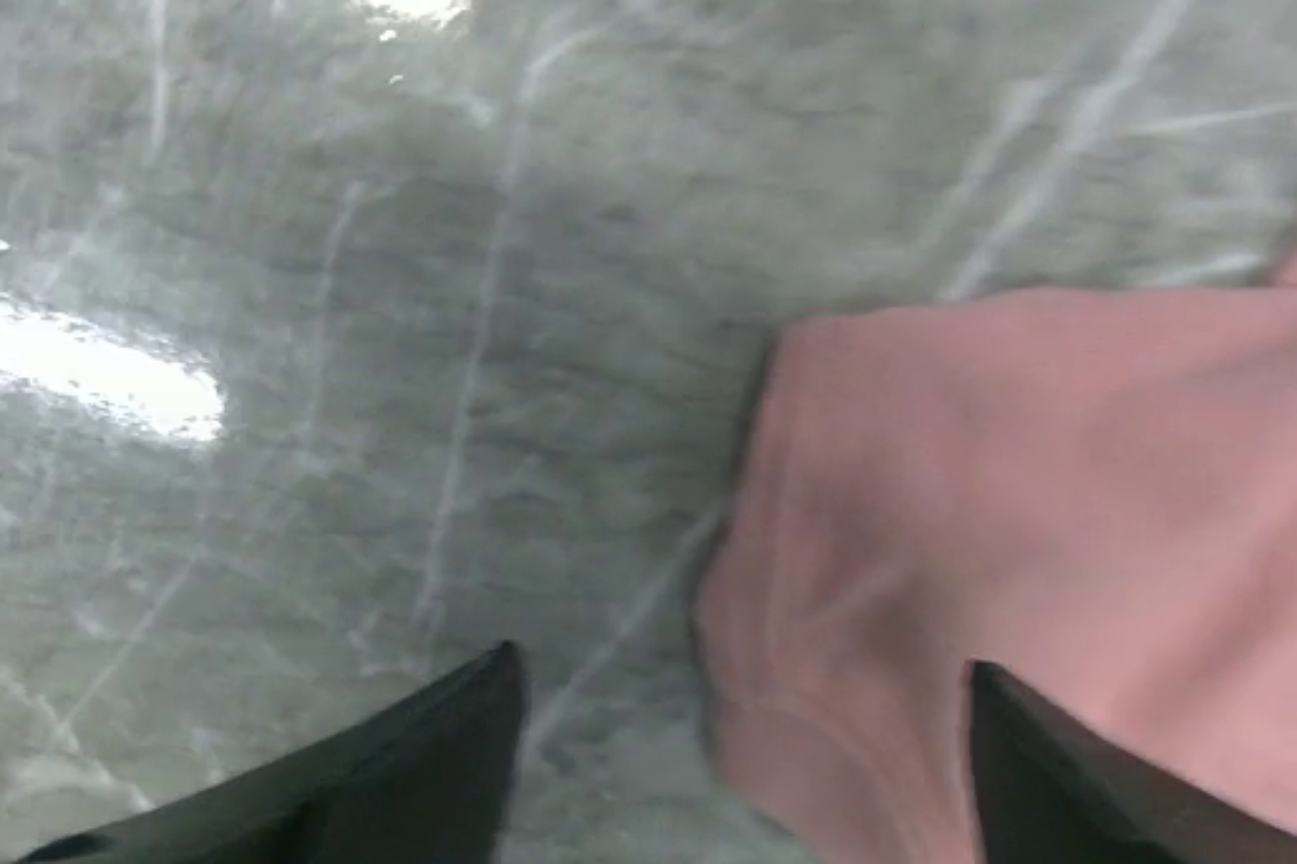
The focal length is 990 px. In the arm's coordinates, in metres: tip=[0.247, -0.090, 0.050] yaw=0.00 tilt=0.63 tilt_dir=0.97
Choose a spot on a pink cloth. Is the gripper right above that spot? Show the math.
Pink cloth: pixel (1268, 527)
Spot straight below the gripper: (665, 580)
Gap right in the picture ≈ 0.118 m
Gap up in the picture ≈ 0.005 m
Picture right, in the arm's axes = (cos(yaw), sin(yaw)) = (cos(0.00), sin(0.00)) = (1.000, 0.000)
Picture up, in the arm's axes = (-sin(yaw), cos(yaw)) = (0.000, 1.000)
Move = gap right × picture right + gap up × picture up = 0.118 × (1.000, 0.000) + 0.005 × (0.000, 1.000) = (0.118, 0.005) m
Goal = tip + move = (0.247, -0.090) + (0.118, 0.005) = (0.365, -0.085) m
Length of the move = √(0.118² + 0.005²) = 0.118 m
Lined up (within 0.02 m)? 0.118 ≥ 0.02, so no
